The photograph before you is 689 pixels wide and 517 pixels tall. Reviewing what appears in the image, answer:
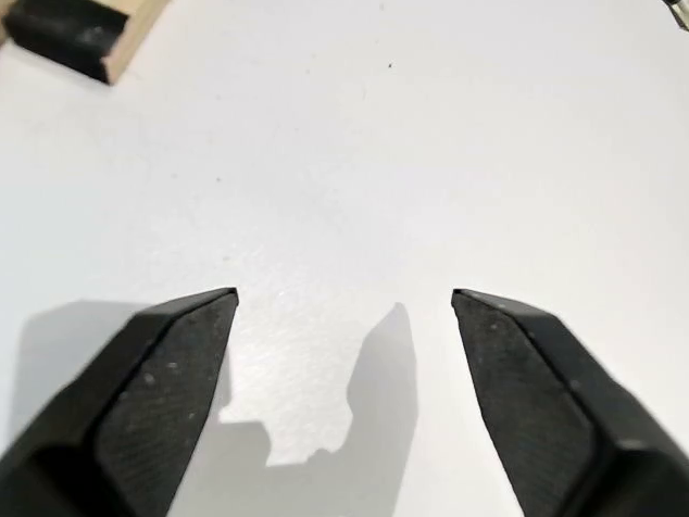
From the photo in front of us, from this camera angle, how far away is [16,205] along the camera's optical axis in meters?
0.100

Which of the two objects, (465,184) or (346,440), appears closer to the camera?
(346,440)

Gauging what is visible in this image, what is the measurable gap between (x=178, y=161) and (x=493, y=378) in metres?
0.121

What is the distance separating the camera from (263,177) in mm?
128

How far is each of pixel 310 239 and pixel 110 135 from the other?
7.6 centimetres

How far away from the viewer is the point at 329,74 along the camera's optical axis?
15.3 cm

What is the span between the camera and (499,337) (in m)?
0.075

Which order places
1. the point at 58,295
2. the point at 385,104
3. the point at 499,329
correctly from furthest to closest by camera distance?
the point at 385,104
the point at 58,295
the point at 499,329

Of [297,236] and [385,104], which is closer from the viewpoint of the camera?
[297,236]

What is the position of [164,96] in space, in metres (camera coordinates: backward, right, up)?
(-0.125, -0.066, 0.060)

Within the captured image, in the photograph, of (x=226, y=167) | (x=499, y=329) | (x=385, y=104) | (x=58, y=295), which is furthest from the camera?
(x=385, y=104)

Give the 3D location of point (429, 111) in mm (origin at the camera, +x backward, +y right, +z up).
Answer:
(-165, 41, 71)

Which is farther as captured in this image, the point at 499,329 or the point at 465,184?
the point at 465,184

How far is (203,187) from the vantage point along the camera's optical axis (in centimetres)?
12.0

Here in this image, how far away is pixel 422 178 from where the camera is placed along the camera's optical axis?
0.498 ft

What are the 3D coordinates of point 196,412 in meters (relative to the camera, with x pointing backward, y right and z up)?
(-0.076, -0.035, -0.037)

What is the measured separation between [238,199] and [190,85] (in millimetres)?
49

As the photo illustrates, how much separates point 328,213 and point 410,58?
0.099 metres

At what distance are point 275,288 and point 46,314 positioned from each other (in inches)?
2.61

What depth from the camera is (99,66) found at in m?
0.117

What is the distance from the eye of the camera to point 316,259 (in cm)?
12.5

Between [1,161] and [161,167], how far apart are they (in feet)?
0.149

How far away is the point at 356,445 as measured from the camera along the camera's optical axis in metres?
0.108
